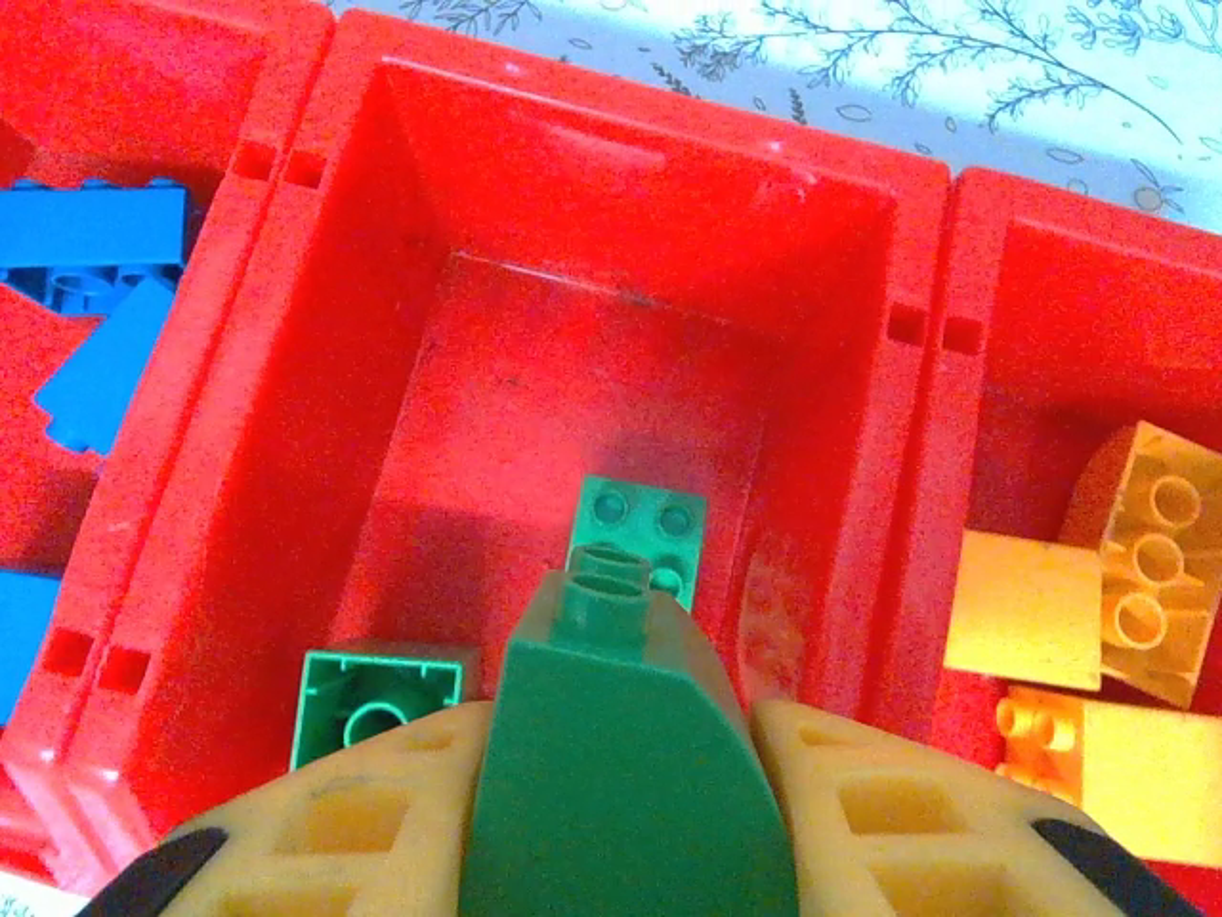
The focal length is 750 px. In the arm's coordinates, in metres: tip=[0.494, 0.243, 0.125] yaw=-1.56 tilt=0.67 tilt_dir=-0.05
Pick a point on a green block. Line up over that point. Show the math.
Green block: at (623, 755)
Spot straight below the gripper: (626, 742)
Offset right in the picture: about -0.002 m
Offset up in the picture: about 0.002 m
Picture right, in the arm's axes = (cos(yaw), sin(yaw)) = (cos(-1.56), sin(-1.56)) = (0.011, -1.000)
Picture up, in the arm's axes = (-sin(yaw), cos(yaw)) = (1.000, 0.011)
Move = offset right * picture right + offset up * picture up = -0.002 * (0.011, -1.000) + 0.002 * (1.000, 0.011) = (0.002, 0.002) m
Goal = tip + move = (0.494, 0.243) + (0.002, 0.002) = (0.496, 0.245) m
Length of the move = sqrt(0.002^2 + 0.002^2) = 0.003 m
Lined up to begin with (within 0.02 m)? 0.003 < 0.02, so yes
